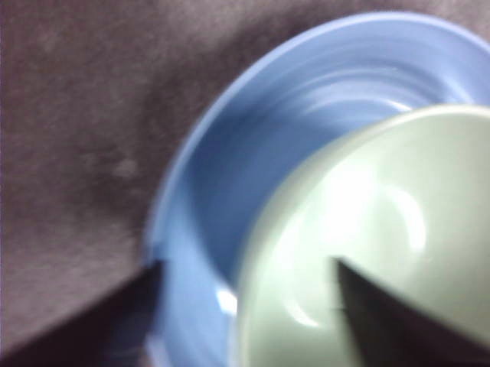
How far am I from the blue plate at pixel <357, 70>, measured at the fingertips?
A. 19 centimetres
B. 14 centimetres
C. 10 centimetres
D. 27 centimetres
C. 10 centimetres

